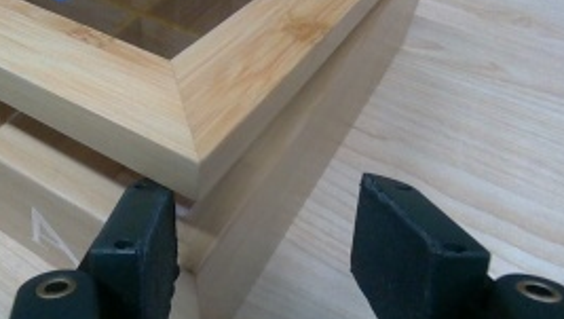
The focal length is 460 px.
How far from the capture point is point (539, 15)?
34.3 cm

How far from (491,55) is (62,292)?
0.304 metres

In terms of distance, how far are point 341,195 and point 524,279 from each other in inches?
5.87

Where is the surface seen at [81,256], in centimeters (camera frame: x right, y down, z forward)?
(-6.8, 3.3, 14.6)

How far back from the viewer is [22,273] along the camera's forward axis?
17.5cm

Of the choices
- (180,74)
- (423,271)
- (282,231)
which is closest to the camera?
(423,271)

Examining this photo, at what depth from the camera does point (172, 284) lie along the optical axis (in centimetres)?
8.9

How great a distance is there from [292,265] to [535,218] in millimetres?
117

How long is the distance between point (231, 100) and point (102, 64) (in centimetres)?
3.0

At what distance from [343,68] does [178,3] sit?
0.075 metres

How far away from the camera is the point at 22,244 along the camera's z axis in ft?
0.594

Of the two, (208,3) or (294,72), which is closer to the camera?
(294,72)

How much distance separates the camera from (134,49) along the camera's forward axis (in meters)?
0.104

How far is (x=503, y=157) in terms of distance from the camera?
251mm

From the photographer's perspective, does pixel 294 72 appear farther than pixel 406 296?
Yes

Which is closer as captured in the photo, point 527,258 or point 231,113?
point 231,113

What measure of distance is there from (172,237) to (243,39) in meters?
0.054

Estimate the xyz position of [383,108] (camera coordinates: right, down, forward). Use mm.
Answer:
(54, -27, 265)

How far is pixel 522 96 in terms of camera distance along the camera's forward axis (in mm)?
284

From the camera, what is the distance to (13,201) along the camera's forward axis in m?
0.145

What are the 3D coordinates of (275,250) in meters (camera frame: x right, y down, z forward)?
(-0.003, 0.039, 0.197)

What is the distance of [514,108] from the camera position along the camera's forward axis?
27.6 centimetres

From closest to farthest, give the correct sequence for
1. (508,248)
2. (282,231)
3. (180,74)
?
(180,74), (282,231), (508,248)
